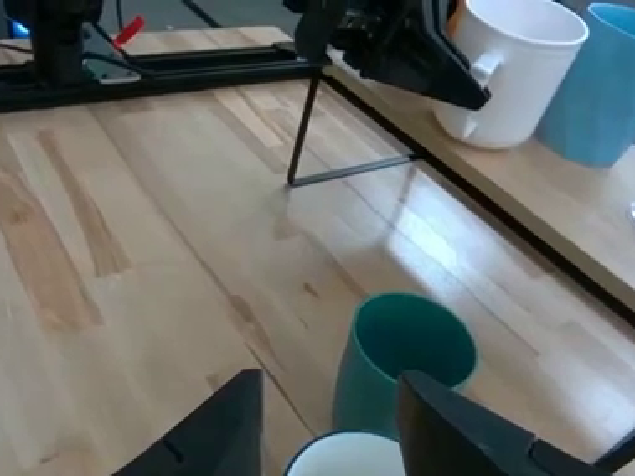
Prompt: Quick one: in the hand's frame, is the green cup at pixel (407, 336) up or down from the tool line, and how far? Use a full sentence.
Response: In the gripper's own frame, the vertical correction needed to align with the green cup at pixel (407, 336) is 9.8cm down.

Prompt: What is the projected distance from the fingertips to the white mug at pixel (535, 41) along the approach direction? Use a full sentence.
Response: Along the gripper's pointing direction, the white mug at pixel (535, 41) lies ahead of the fingertips by 29.8cm.

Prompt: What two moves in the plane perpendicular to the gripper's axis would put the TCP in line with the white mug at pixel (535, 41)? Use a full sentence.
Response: The sideways and vertical offset from the gripper's axis to the white mug at pixel (535, 41) is 14.9cm to the right and 8.9cm up.

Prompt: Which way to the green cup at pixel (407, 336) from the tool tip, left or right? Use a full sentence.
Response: Relative to the gripper, the green cup at pixel (407, 336) is on the right.

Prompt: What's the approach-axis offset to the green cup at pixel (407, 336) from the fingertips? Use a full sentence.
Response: Measured along the approach axis, the fingertips are short of the green cup at pixel (407, 336) by 24.1cm.

